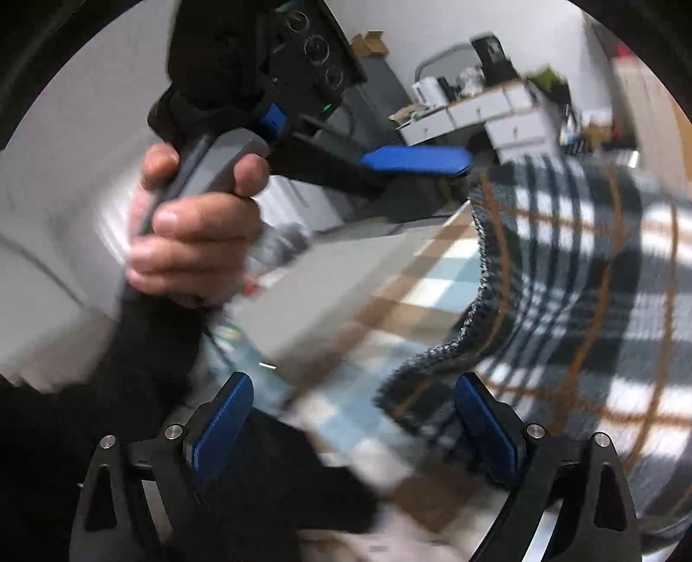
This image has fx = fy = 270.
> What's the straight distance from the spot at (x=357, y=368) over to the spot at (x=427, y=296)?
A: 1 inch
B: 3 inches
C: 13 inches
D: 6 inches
D
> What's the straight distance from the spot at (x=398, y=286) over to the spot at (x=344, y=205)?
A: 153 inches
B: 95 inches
B
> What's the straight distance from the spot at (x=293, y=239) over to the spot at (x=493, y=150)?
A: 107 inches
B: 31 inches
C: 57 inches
C
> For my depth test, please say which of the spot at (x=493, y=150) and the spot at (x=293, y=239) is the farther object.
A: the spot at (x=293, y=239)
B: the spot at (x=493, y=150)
A
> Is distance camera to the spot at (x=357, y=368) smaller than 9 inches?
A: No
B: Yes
A
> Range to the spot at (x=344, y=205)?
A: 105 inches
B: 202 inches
A
